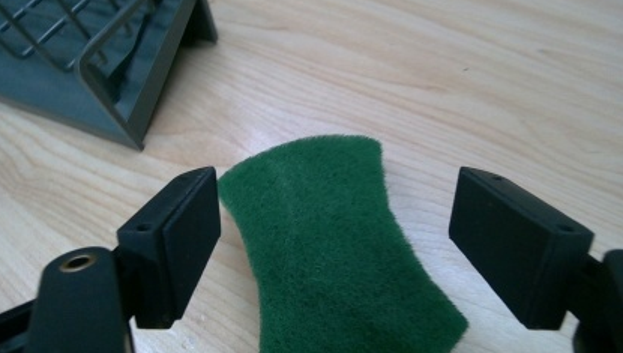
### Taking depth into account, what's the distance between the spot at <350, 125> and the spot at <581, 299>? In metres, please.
Estimated: 0.135 m.

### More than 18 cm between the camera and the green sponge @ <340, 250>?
No.

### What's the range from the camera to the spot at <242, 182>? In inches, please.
The spot at <242, 182> sits about 5.4 in away.

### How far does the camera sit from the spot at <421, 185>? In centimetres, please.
Around 16.6 cm.

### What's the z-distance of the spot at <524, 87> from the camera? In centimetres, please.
19.3 cm.

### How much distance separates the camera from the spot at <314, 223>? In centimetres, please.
Maybe 12.8 cm.

